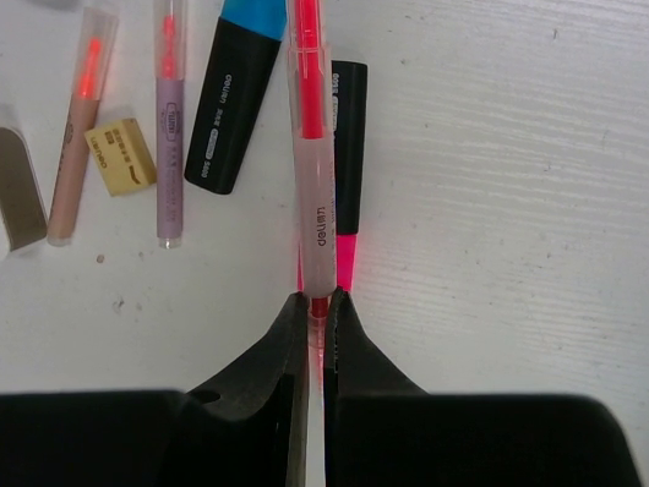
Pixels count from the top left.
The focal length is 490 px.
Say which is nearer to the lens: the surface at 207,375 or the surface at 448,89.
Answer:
surface at 448,89
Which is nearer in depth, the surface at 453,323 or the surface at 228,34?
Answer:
surface at 228,34
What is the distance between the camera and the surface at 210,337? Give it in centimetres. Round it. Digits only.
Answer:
26
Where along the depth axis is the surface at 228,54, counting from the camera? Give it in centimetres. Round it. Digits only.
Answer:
20
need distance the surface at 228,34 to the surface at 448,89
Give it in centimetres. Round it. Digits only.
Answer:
9
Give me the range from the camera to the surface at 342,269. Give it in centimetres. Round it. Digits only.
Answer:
23
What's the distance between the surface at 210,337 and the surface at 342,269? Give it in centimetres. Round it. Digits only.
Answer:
9
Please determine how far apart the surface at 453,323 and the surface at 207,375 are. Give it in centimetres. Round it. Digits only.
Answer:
14
